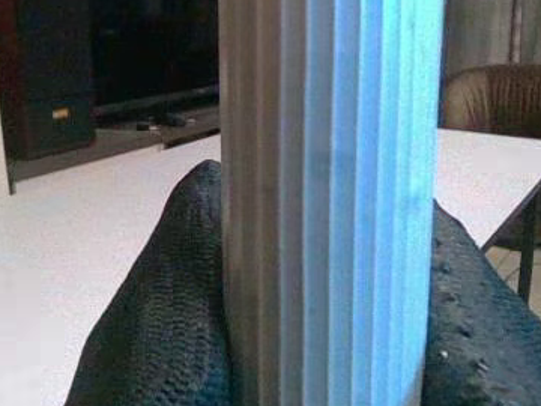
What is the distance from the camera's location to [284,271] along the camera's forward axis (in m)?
0.061

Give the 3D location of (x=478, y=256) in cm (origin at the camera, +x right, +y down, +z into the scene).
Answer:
(2.5, 0.6, 7.4)

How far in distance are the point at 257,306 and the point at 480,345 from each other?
2.3cm

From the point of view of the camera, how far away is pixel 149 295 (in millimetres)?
67

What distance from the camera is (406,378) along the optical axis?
0.209 ft

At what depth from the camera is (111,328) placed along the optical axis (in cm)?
6.5

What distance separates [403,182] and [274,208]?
0.043ft

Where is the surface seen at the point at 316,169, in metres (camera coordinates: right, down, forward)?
(0.004, -0.003, 0.058)

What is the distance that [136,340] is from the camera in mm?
62

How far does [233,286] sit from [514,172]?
1052mm

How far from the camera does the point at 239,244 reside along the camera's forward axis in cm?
6.3

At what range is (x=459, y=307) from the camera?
0.218ft

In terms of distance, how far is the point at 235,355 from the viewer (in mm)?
65

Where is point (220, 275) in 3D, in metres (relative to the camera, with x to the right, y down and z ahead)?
(-0.006, 0.008, 0.069)

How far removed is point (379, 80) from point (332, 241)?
1.6cm

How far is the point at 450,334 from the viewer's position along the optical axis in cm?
6.5
